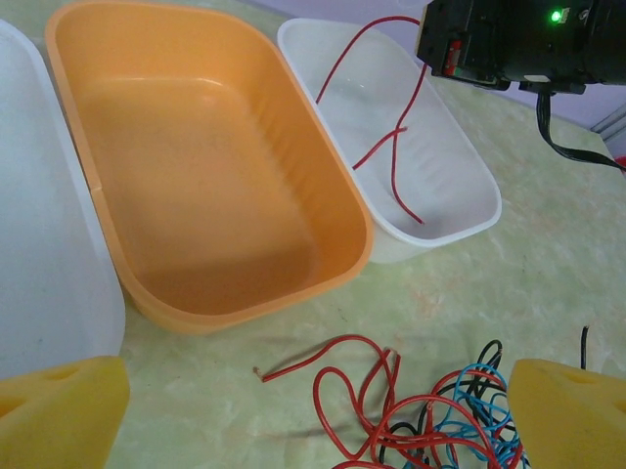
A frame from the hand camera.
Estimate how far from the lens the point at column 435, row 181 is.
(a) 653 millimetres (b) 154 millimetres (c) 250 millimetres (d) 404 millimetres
(d) 404 millimetres
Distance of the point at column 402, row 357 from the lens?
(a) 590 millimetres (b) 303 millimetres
(b) 303 millimetres
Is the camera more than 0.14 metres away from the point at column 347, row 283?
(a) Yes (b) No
(a) Yes
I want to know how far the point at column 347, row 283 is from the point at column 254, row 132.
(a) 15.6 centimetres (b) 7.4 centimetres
(a) 15.6 centimetres
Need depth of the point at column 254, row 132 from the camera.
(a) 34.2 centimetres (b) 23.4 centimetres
(a) 34.2 centimetres
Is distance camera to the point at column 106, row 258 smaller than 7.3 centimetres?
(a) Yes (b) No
(b) No
